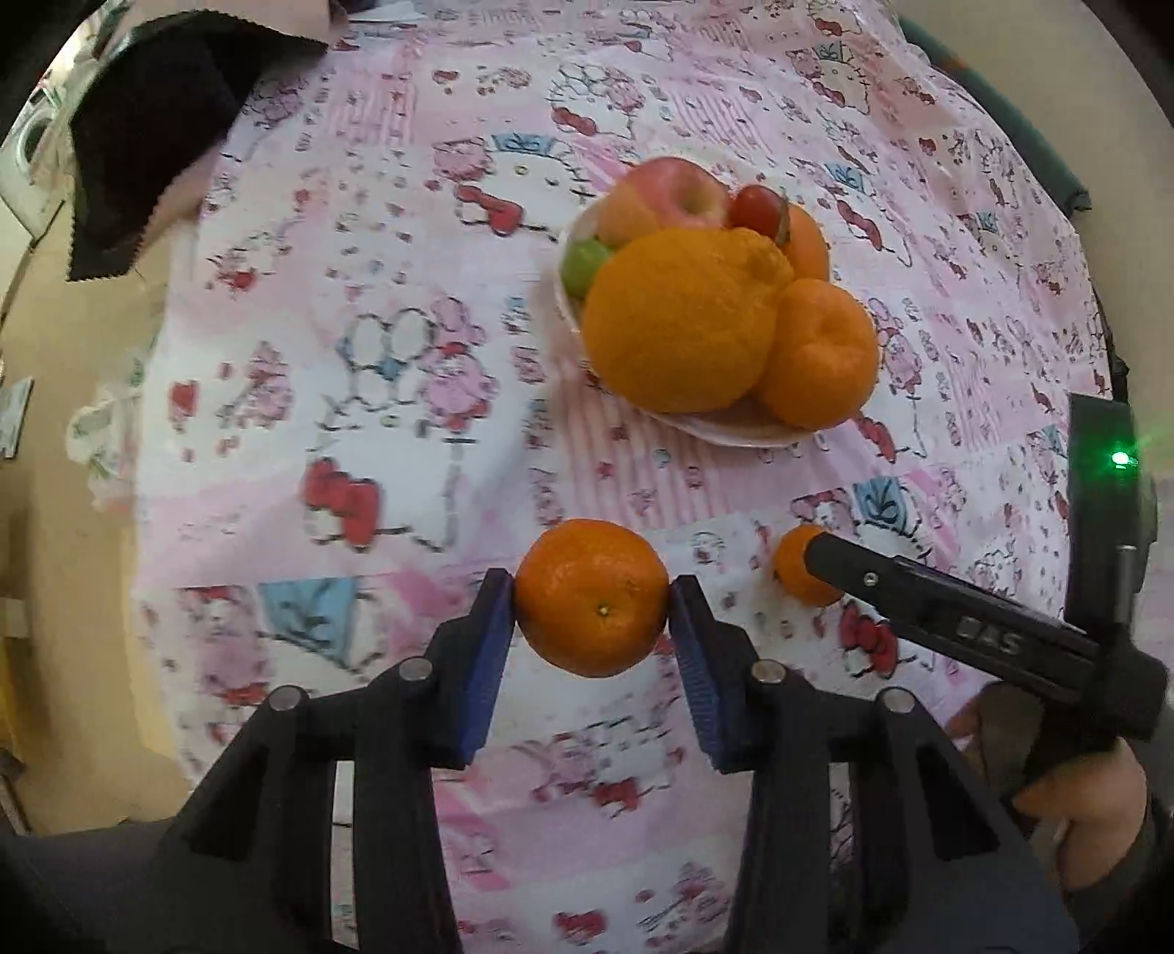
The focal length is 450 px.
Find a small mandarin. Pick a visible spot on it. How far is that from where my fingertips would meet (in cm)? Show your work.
Where the fingertips would meet: pixel (589, 588), depth: about 13.1 cm
Small mandarin: pixel (592, 596), depth: about 11.6 cm
Ahead = object depth - fingertip depth = 11.6 - 13.1 = -1.5 cm
Right of the fingertips: about 0.1 cm
Down from the fingertips: about -0.1 cm
Distance = sqrt(ahead^2 + right^2 + down^2) = sqrt((-1.5)^2 + 0.1^2 + (-0.1)^2) = 1.5 cm
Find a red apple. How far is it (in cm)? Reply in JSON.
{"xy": [678, 195], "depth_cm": 20.8}
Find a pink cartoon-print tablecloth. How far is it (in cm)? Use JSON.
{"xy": [381, 412], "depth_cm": 20.9}
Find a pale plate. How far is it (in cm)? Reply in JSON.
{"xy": [740, 430], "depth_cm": 22.8}
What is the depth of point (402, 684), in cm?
7.1
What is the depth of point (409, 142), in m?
0.268
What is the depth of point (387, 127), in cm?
26.8
